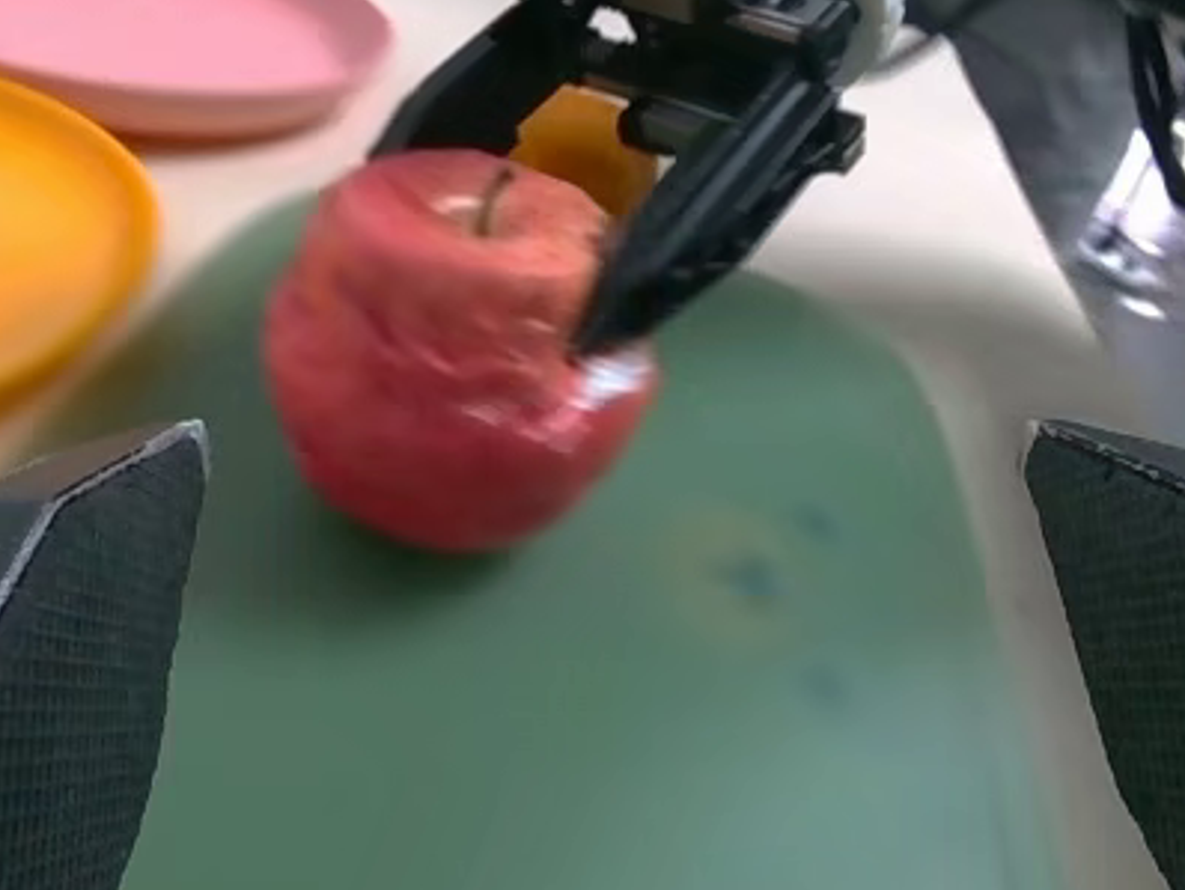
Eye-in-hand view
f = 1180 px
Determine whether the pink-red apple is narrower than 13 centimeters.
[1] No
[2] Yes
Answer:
2
